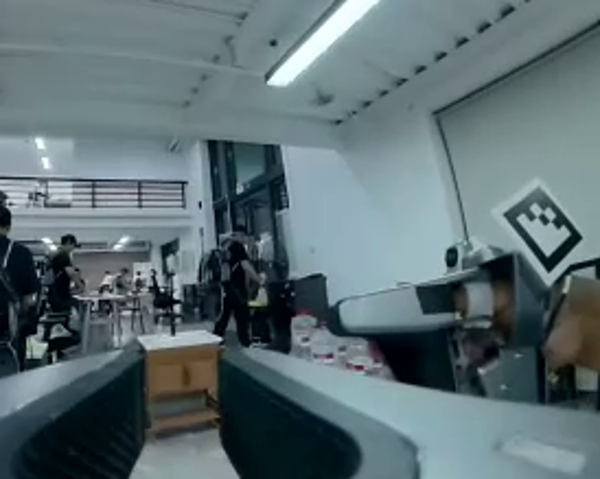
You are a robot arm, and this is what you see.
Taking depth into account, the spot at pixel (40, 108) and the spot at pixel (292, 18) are 7.3 feet apart.
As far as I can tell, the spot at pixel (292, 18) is 6.7 feet from the camera.
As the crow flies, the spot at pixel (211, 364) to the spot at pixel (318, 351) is 3.9 feet.
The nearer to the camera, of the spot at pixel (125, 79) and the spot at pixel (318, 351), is the spot at pixel (125, 79).
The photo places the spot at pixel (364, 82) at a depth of 10.5 feet.
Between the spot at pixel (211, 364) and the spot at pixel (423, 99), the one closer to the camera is the spot at pixel (211, 364).
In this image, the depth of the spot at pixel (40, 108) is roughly 6.8 feet.
